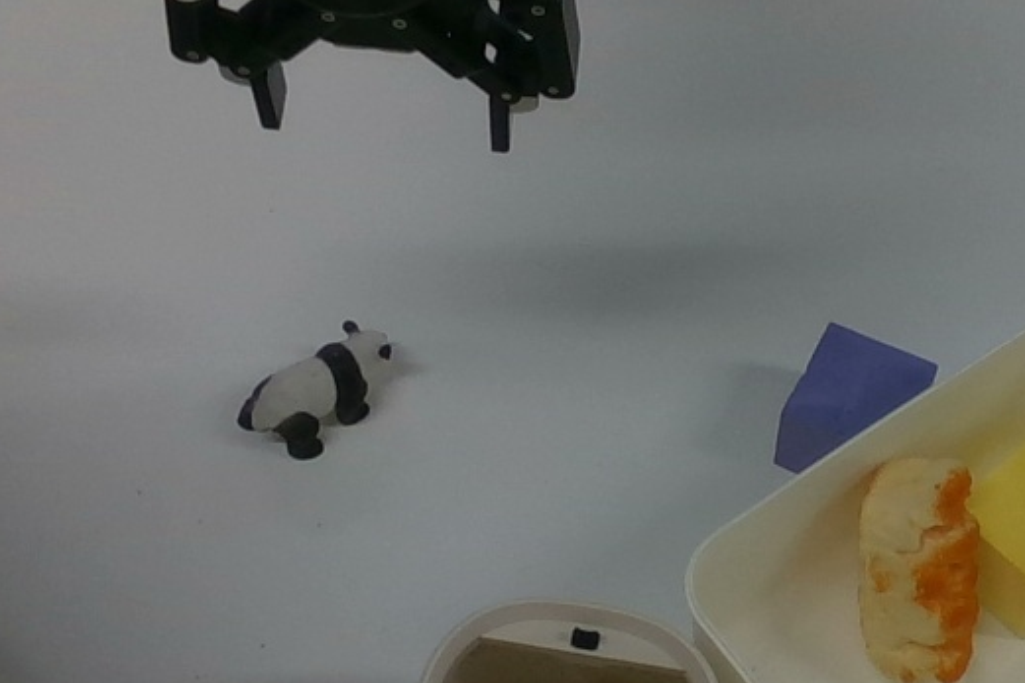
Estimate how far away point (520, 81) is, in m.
0.675
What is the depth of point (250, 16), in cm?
67.3
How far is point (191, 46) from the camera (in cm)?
66.0
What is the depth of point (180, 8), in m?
0.641
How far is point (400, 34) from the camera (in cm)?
63.2
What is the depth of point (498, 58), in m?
0.676
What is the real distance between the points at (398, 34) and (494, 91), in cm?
5.4
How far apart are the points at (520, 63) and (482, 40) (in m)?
0.019
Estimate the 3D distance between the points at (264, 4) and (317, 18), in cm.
4.5
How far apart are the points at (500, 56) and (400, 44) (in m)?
0.051
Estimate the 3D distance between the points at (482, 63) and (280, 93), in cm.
10.5
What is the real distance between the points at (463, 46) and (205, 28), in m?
0.095
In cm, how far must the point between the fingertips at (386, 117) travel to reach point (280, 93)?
4.4
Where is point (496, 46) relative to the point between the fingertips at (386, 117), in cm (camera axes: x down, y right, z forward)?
-1.9, 4.9, -3.9
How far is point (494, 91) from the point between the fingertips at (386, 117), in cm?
6.5
